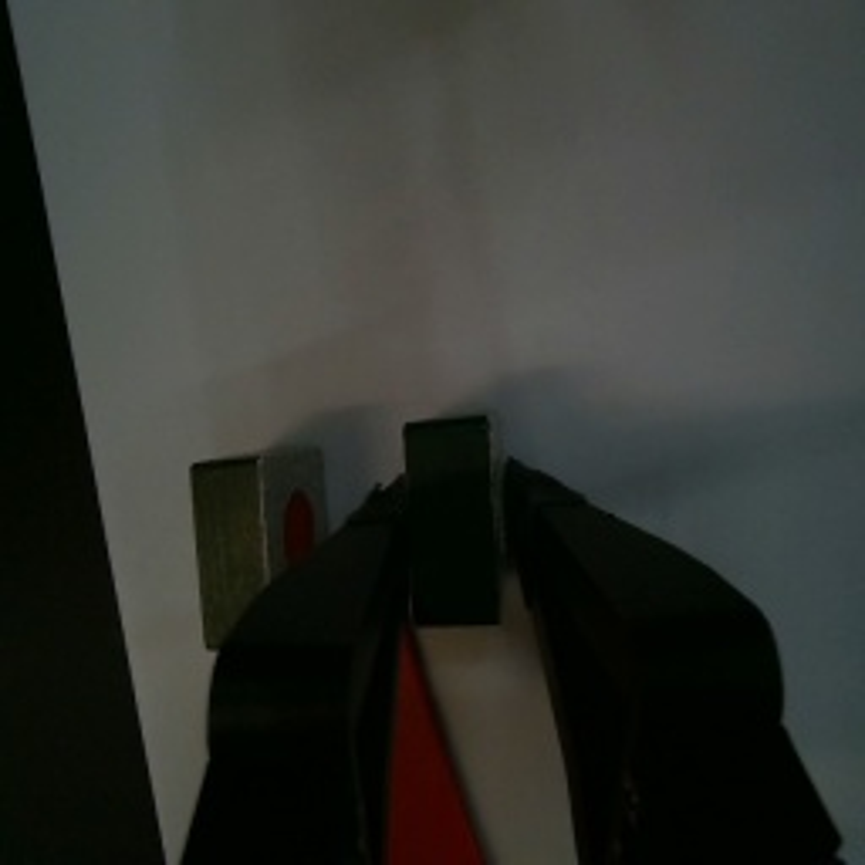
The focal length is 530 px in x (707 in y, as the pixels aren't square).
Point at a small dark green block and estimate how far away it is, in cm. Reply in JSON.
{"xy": [451, 467], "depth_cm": 12.0}
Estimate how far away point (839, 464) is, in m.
0.135
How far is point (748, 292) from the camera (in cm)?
13.9
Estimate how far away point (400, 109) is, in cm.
15.7
